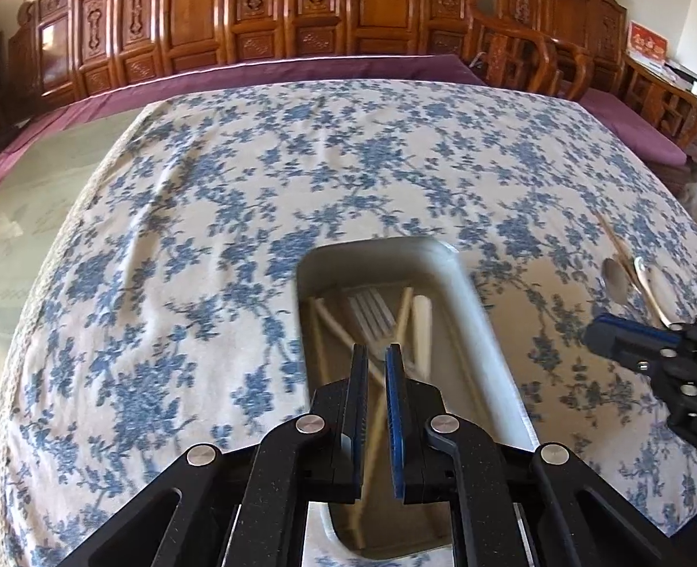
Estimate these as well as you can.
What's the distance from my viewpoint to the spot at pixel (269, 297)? 29.7 cm
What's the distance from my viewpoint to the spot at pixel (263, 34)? 101.5 cm
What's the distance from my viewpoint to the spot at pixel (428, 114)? 52.2 cm
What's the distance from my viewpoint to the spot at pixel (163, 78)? 101.5 cm
